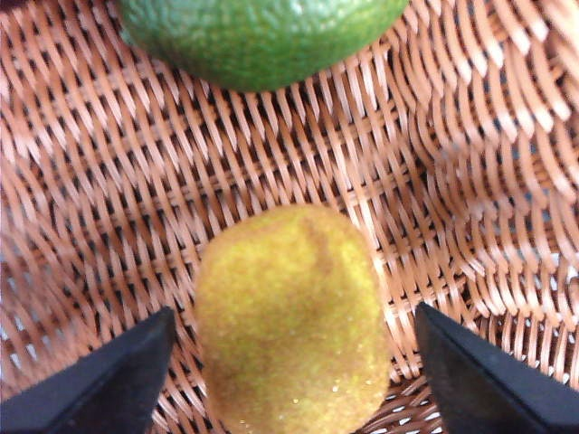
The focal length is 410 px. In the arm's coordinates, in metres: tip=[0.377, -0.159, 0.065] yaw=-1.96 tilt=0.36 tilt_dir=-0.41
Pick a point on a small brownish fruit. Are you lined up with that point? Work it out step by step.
Small brownish fruit: pixel (294, 321)
Spot straight below the gripper: (299, 316)
Gap right in the image ≈ -0.002 m
Gap up in the image ≈ 0.004 m
Image right, in the arm's axes = (cos(yaw), sin(yaw)) = (cos(-1.96), sin(-1.96)) = (-0.379, -0.925)
Image up, in the arm's axes = (-sin(yaw), cos(yaw)) = (0.925, -0.379)
Move = gap right * image right + gap up * image up = -0.002 * (-0.379, -0.925) + 0.004 * (0.925, -0.379) = (0.004, 0.000) m
Target = tip + move = (0.377, -0.159) + (0.004, 0.000) = (0.381, -0.159) m
Distance to move = sqrt(0.004^2 + 0.000^2) = 0.004 m
Lined up (within 0.02 m)? 0.004 < 0.02, so yes
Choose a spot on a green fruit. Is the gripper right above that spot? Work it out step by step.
Green fruit: pixel (257, 35)
Spot straight below the gripper: (299, 316)
Gap right in the image ≈ -0.011 m
Gap up in the image ≈ 0.073 m
Image right, in the arm's axes = (cos(yaw), sin(yaw)) = (cos(-1.96), sin(-1.96)) = (-0.379, -0.925)
Image up, in the arm's axes = (-sin(yaw), cos(yaw)) = (0.925, -0.379)
Move = gap right * image right + gap up * image up = -0.011 * (-0.379, -0.925) + 0.073 * (0.925, -0.379) = (0.072, -0.017) m
Target = tip + move = (0.377, -0.159) + (0.072, -0.017) = (0.449, -0.176) m
Distance to move = sqrt(0.072^2 + (-0.017)^2) = 0.074 m
Lined up (within 0.02 m)? 0.074 >= 0.02, so no
